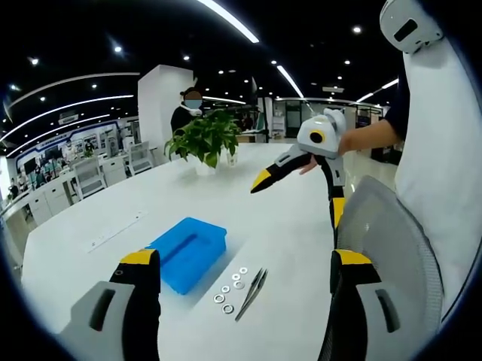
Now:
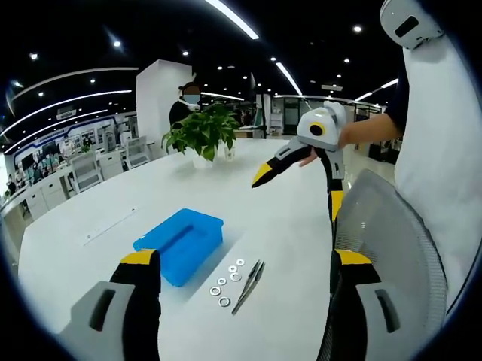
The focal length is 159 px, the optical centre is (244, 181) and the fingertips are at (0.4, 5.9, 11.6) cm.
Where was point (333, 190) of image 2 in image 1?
[334, 197]
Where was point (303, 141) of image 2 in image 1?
[303, 149]
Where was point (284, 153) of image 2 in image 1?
[283, 160]
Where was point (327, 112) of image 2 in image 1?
[327, 119]
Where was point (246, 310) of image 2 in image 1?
[249, 316]
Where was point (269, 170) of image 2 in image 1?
[268, 176]
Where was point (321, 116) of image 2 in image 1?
[321, 124]
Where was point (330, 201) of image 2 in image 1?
[332, 208]
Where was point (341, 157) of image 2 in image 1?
[341, 164]
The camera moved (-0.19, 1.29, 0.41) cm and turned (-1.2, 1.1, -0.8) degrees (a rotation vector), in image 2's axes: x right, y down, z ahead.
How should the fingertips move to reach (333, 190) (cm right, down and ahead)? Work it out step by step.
Same point in image 1: (334, 197)
Lens distortion: too large to triangulate
Estimated depth: about 22.2 cm
Right of the camera: about 14.0 cm
Down from the camera: about 1.5 cm
From the fingertips = (right, down, depth) - fingertips = (14.0, 1.5, 22.2) - (0.4, 5.9, 11.6) = (13.6, -4.4, 10.6) cm
Between the fingers? no
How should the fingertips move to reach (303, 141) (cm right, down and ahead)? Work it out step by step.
Same point in image 1: (303, 149)
Lens distortion: small
With the camera's turn undone = (303, 149) rotated by (1.2, -1.1, 0.8) degrees = (300, 147)
Parallax in y = 147 - 141 = 6 px, too small to triangulate
Estimated depth: about 27.4 cm
Right of the camera: about 11.0 cm
Down from the camera: about -7.3 cm
From the fingertips = (right, down, depth) - fingertips = (11.0, -7.3, 27.4) - (0.4, 5.9, 11.6) = (10.6, -13.2, 15.8) cm
Between the fingers? no
